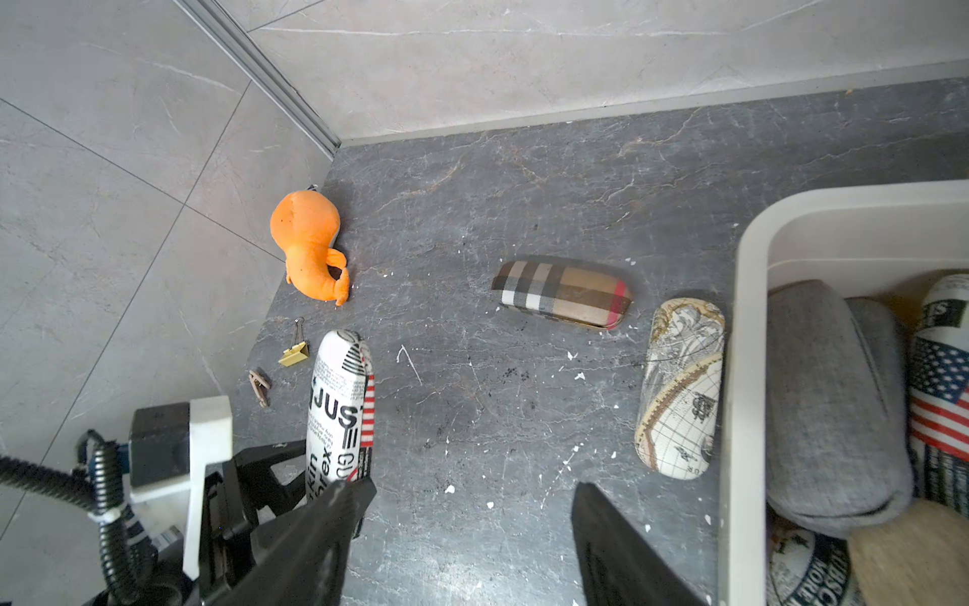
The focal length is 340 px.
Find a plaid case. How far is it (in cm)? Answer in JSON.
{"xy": [563, 293], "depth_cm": 38.6}
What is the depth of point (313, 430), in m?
0.25
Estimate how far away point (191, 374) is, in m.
0.64
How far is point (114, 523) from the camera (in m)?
0.18
